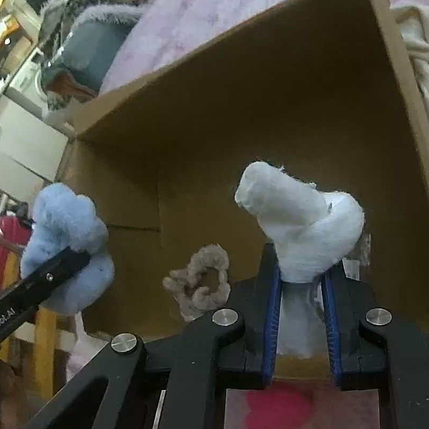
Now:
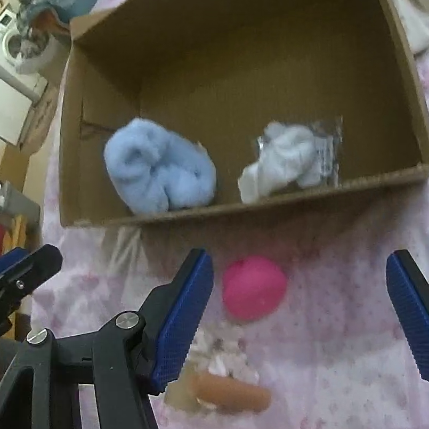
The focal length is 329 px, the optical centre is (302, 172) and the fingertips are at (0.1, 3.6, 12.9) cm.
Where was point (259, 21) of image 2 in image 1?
[276, 106]
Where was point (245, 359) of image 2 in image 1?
out of view
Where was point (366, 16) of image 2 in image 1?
[395, 104]
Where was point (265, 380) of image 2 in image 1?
out of view
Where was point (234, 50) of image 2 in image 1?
[251, 142]
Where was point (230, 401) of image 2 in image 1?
out of view
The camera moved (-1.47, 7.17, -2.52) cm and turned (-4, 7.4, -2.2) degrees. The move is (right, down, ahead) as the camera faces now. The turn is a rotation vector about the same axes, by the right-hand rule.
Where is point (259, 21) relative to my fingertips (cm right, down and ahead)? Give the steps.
Same point in image 1: (276, 106)
Lens distortion: too large to triangulate
Estimated depth ~ 29.2 cm
Right of the camera ~ -4.1 cm
Down from the camera ~ -14.7 cm
Offset = (right, down, depth) - fingertips = (-4.1, -14.7, 29.2) - (0.1, 3.6, 12.9) = (-4.2, -18.3, 16.3) cm
Between the fingers? no
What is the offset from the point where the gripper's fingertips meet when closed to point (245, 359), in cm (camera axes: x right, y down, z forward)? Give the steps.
Same point in image 1: out of view, so can't triangulate
Estimated depth ~ 20.4 cm
Right of the camera ~ -4.1 cm
Down from the camera ~ 13.3 cm
Offset = (right, down, depth) - fingertips = (-4.1, 13.3, 20.4) - (0.1, 3.6, 12.9) = (-4.2, 9.7, 7.5) cm
Between the fingers? no
